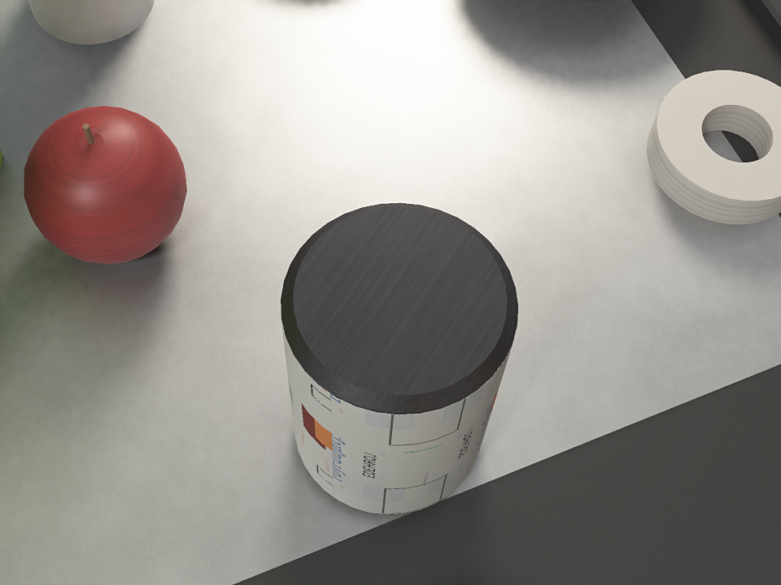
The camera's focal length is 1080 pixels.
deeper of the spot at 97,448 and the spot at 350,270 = the spot at 97,448
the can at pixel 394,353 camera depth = 0.32 m
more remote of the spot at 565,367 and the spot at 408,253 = the spot at 565,367
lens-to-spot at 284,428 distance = 0.43 m
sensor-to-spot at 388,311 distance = 0.33 m
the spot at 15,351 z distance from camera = 0.44 m
